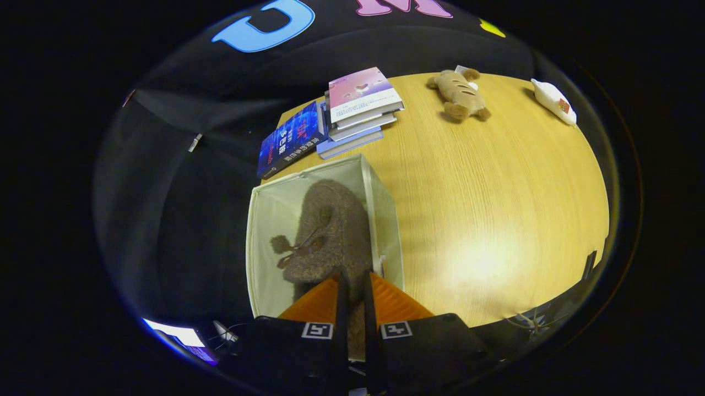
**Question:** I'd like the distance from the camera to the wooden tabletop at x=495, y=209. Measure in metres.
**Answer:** About 0.267 metres.

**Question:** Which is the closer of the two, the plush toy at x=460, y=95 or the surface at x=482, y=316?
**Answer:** The surface at x=482, y=316.

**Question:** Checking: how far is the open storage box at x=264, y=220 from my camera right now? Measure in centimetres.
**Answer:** About 27.6 centimetres.

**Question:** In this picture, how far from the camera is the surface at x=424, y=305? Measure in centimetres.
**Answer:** About 26.7 centimetres.

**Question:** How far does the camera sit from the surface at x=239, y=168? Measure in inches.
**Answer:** About 31.6 inches.

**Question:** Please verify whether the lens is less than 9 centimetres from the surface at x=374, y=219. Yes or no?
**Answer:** No.

